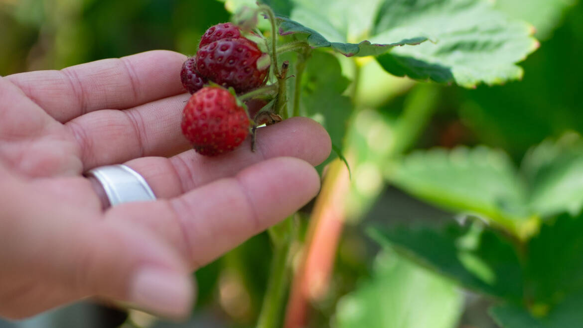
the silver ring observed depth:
0.218 m
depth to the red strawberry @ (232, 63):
0.226 m
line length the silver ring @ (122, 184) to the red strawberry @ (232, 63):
0.048 m
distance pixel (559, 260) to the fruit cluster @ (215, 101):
0.145 m
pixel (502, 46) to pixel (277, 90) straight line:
0.081 m
